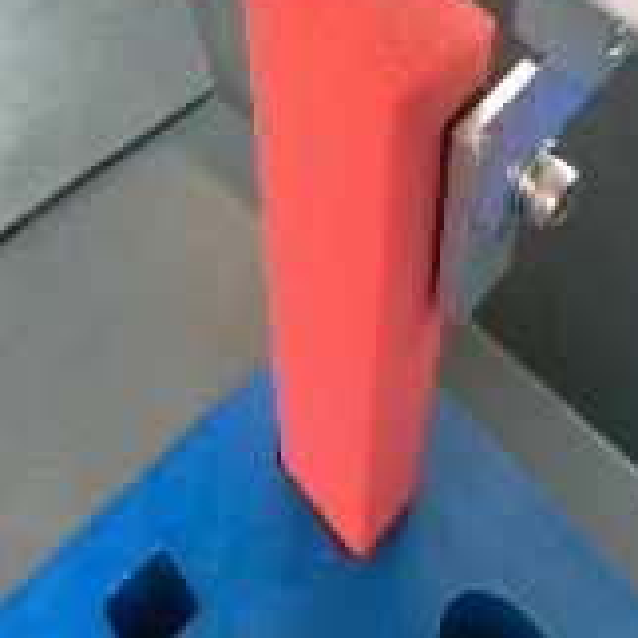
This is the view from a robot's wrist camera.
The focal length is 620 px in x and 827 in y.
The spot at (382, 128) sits 4.0 in from the camera.
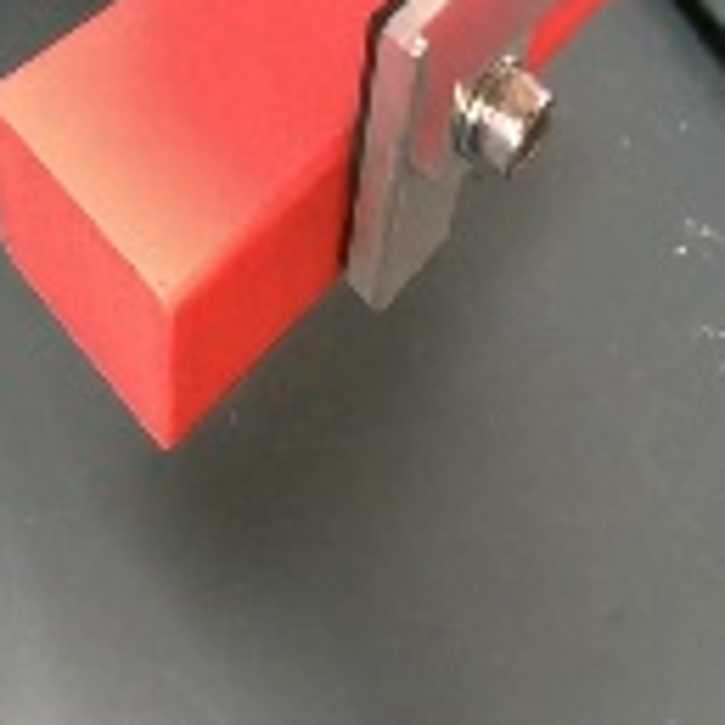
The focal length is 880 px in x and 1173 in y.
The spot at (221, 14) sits 5.3 in from the camera.
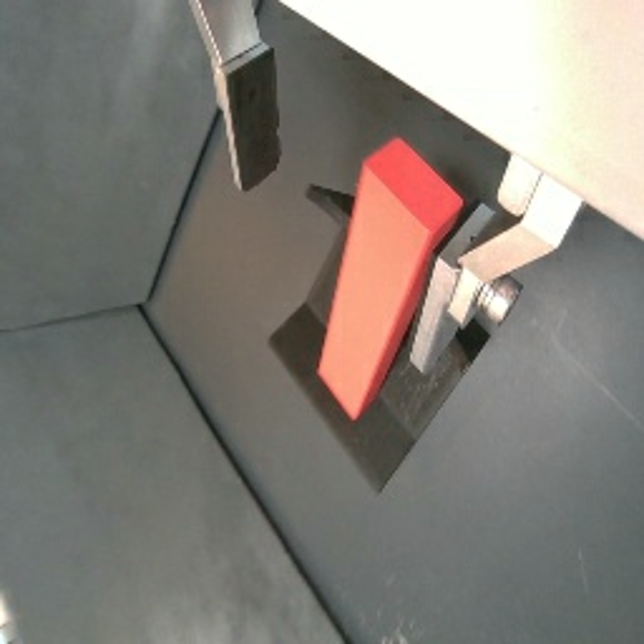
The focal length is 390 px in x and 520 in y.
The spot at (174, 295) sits 16.3 in from the camera.
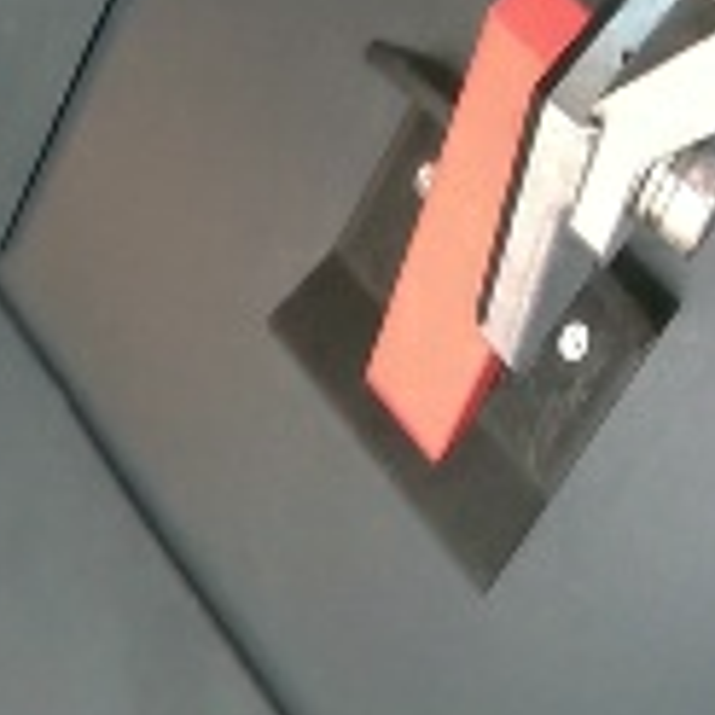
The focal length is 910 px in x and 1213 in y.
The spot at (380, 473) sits 16.2 in from the camera.
